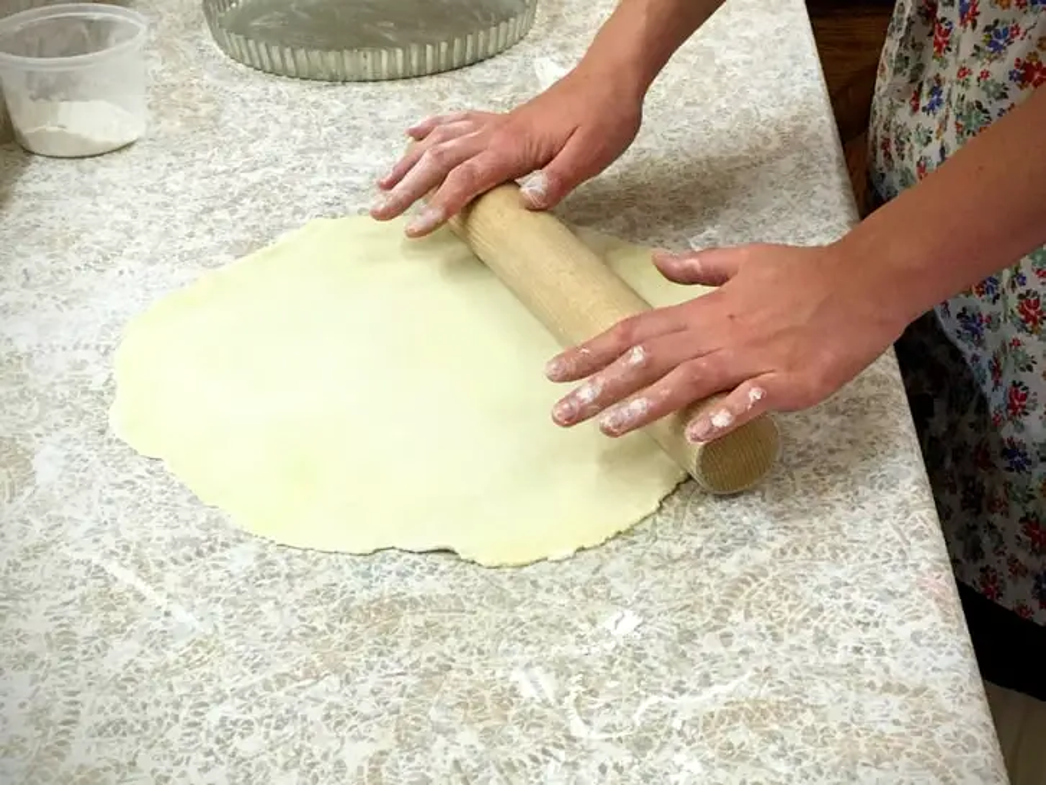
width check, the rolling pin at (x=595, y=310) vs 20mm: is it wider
yes
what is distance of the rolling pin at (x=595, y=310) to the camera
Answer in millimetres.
~875mm
